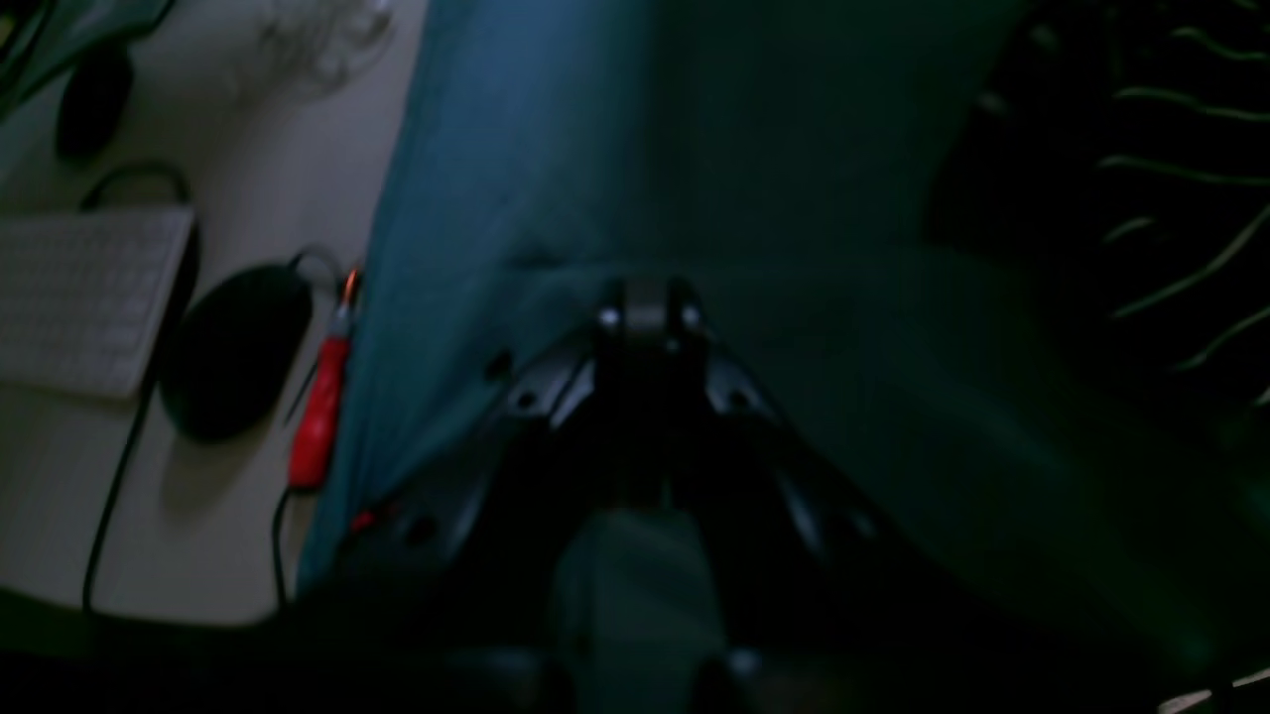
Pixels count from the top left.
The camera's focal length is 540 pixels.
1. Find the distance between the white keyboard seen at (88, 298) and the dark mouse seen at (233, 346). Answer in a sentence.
The segment joining the white keyboard and the dark mouse has a length of 15.5 centimetres.
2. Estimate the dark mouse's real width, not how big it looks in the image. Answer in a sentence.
Width-wise, the dark mouse comes in at 6.6 centimetres.
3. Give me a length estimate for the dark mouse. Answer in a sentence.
Measured end to end, the dark mouse is approximately 10.9 centimetres.
